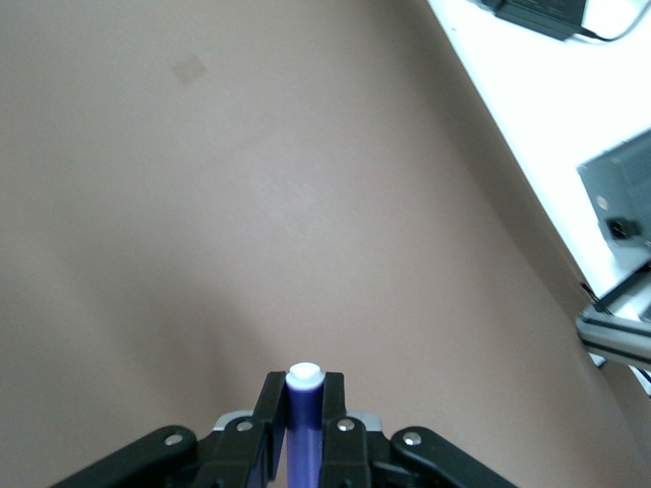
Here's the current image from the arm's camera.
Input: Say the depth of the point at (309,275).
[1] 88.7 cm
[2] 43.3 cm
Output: 2
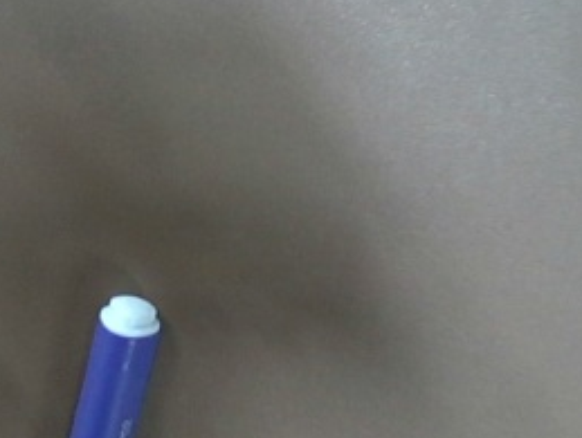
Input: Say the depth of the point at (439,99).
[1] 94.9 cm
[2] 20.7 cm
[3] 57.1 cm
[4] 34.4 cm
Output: 2
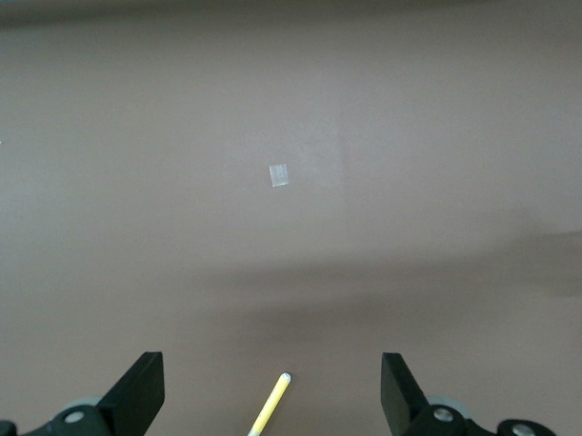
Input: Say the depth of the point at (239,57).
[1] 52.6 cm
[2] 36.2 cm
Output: 1
